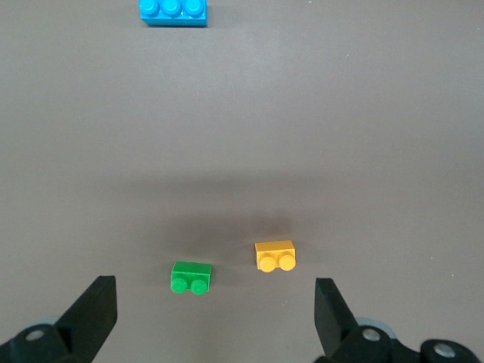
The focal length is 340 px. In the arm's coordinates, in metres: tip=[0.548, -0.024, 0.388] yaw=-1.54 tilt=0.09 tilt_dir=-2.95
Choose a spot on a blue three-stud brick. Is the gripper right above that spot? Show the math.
Blue three-stud brick: at (172, 10)
Where the gripper would land: (228, 153)
Gap right in the picture ≈ -0.074 m
Gap up in the picture ≈ 0.213 m
Picture right, in the arm's axes = (cos(yaw), sin(yaw)) = (cos(-1.54), sin(-1.54)) = (0.031, -1.000)
Picture up, in the arm's axes = (-sin(yaw), cos(yaw)) = (1.000, 0.031)
Move = gap right × picture right + gap up × picture up = -0.074 × (0.031, -1.000) + 0.213 × (1.000, 0.031) = (0.211, 0.081) m
New position = tip + move = (0.548, -0.024) + (0.211, 0.081) = (0.759, 0.057) m
Length of the move = √(0.211² + 0.081²) = 0.226 m
Lined up (within 0.02 m)? 0.226 ≥ 0.02, so no
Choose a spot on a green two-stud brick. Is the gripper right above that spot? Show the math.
Green two-stud brick: at (191, 276)
Where the gripper would land: (228, 153)
Gap right in the picture ≈ -0.064 m
Gap up in the picture ≈ -0.191 m
Picture right, in the arm's axes = (cos(yaw), sin(yaw)) = (cos(-1.54), sin(-1.54)) = (0.031, -1.000)
Picture up, in the arm's axes = (-sin(yaw), cos(yaw)) = (1.000, 0.031)
Move = gap right × picture right + gap up × picture up = -0.064 × (0.031, -1.000) + (-0.191) × (1.000, 0.031) = (-0.193, 0.058) m
New position = tip + move = (0.548, -0.024) + (-0.193, 0.058) = (0.355, 0.034) m
Length of the move = √((-0.193)² + 0.058²) = 0.202 m
Lined up (within 0.02 m)? 0.202 ≥ 0.02, so no
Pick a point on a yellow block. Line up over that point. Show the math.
Yellow block: at (276, 256)
Where the gripper would land: (228, 153)
Gap right in the picture ≈ 0.073 m
Gap up in the picture ≈ -0.162 m
Picture right, in the arm's axes = (cos(yaw), sin(yaw)) = (cos(-1.54), sin(-1.54)) = (0.031, -1.000)
Picture up, in the arm's axes = (-sin(yaw), cos(yaw)) = (1.000, 0.031)
Move = gap right × picture right + gap up × picture up = 0.073 × (0.031, -1.000) + (-0.162) × (1.000, 0.031) = (-0.160, -0.078) m
New position = tip + move = (0.548, -0.024) + (-0.160, -0.078) = (0.388, -0.102) m
Length of the move = √((-0.160)² + (-0.078)²) = 0.178 m
Already lined up (within 0.02 m)? 0.178 ≥ 0.02, so no
